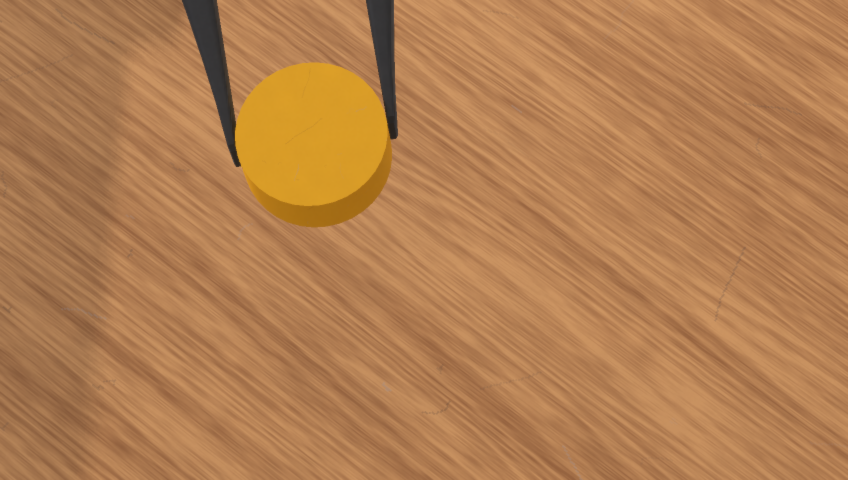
- front-most of the spot at x=368, y=75, the cylinder located at x=314, y=144: the cylinder located at x=314, y=144
- the spot at x=340, y=89 z-depth: 31.2 inches
- true distance the cylinder located at x=314, y=144 to the spot at x=311, y=375: 9.0 inches
- nearest pick (the spot at x=496, y=340, the spot at x=386, y=159): the spot at x=386, y=159
- the spot at x=311, y=375 depth (from camera): 39.5 inches
- estimated depth of the spot at x=292, y=199: 30.8 inches
